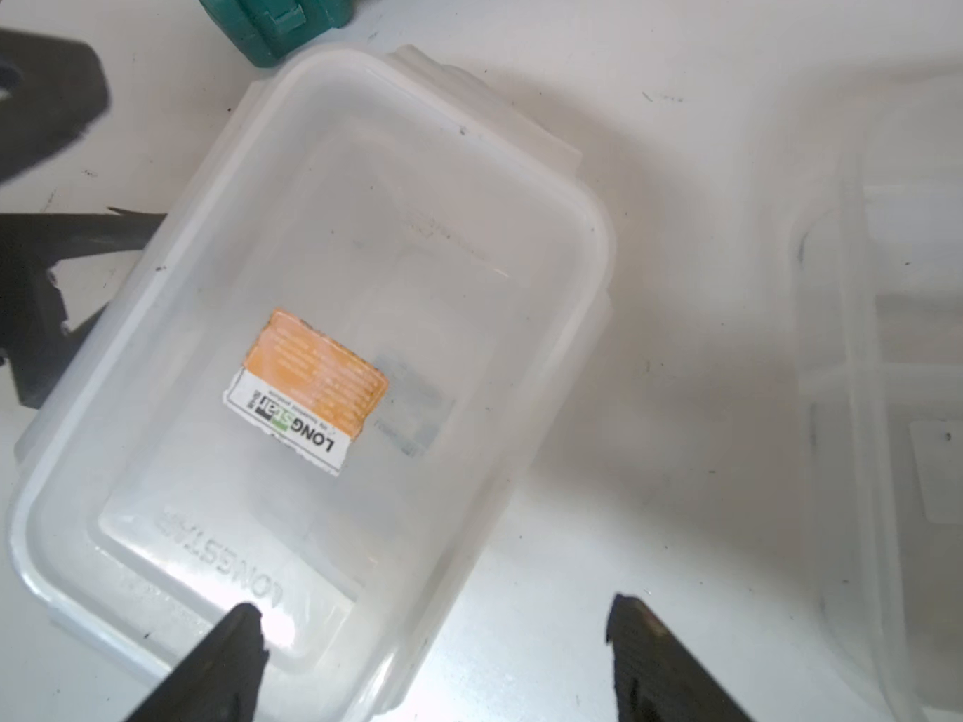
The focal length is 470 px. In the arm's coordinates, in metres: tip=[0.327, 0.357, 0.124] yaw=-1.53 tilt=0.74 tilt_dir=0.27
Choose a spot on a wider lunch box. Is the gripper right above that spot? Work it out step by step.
Wider lunch box: at (946, 425)
Where the gripper would land: (482, 562)
Error right in the image ≈ 0.179 m
Error up in the image ≈ 0.051 m
Image right, in the arm's axes = (cos(yaw), sin(yaw)) = (cos(-1.53), sin(-1.53)) = (0.041, -0.999)
Image up, in the arm's axes = (-sin(yaw), cos(yaw)) = (0.999, 0.041)
Move = error right × image right + error up × image up = 0.179 × (0.041, -0.999) + 0.051 × (0.999, 0.041) = (0.058, -0.177) m
Goal = tip + move = (0.327, 0.357) + (0.058, -0.177) = (0.385, 0.180) m
Length of the move = √(0.058² + (-0.177)²) = 0.186 m
Lined up (within 0.02 m)? 0.186 ≥ 0.02, so no
